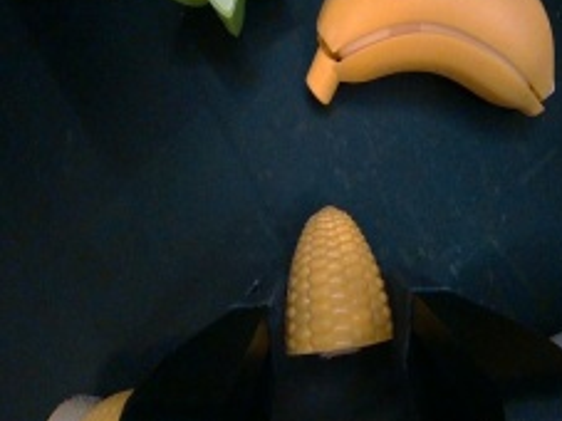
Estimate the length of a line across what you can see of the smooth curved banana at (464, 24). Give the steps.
Physical size ≈ 8.1 cm
Edge pixels: (321, 16), (551, 30)
Apparent size = sqrt((551 - 321)^2 + (30 - 16)^2) = 230 px
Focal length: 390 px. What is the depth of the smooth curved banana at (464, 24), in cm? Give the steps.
Distance from the camera = focal length * physical size / apparent size = 390 * 8.1 / 230 = 13.7 cm
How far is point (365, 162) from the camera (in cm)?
15.8
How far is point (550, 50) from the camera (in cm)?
13.8
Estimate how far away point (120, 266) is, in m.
0.158
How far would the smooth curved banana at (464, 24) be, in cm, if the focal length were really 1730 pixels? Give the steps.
Distance from the camera = focal length * physical size / apparent size = 1730 * 8.1 / 230 = 60.9 cm
